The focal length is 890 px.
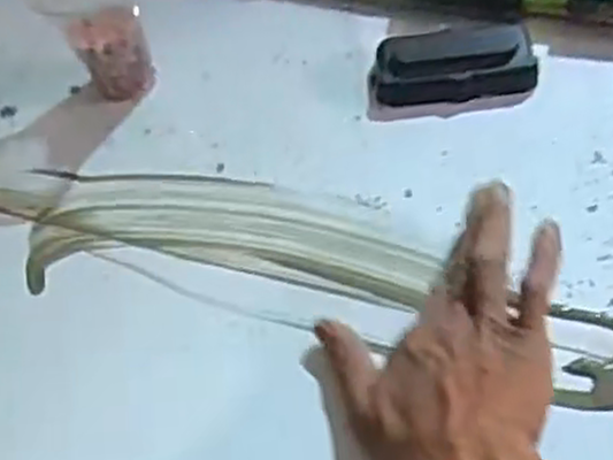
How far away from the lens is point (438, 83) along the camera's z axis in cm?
58.5

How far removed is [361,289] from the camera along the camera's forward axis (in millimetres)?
525

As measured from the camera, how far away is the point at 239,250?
55.7 cm

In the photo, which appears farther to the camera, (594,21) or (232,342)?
(594,21)

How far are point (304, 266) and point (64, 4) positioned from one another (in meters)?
0.222

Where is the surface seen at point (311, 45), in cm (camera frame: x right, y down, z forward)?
(0.5, -12.9, 62.8)

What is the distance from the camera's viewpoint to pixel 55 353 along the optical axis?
0.538 meters

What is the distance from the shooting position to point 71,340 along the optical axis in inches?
21.30

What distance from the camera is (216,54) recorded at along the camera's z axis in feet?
2.075

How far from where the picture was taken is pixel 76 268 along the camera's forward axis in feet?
1.866

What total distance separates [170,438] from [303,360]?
8.3cm

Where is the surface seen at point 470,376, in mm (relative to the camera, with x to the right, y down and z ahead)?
(81, 72, 427)

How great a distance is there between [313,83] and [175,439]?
0.256 m

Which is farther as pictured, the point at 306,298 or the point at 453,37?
the point at 453,37

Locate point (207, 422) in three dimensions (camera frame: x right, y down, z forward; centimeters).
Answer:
(-5.3, 10.6, 49.8)

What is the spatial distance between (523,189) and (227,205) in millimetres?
188

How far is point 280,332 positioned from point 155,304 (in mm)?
81

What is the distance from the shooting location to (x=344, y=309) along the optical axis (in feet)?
1.698

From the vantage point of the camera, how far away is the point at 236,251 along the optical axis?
1.826 ft

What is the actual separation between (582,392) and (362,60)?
27.6cm
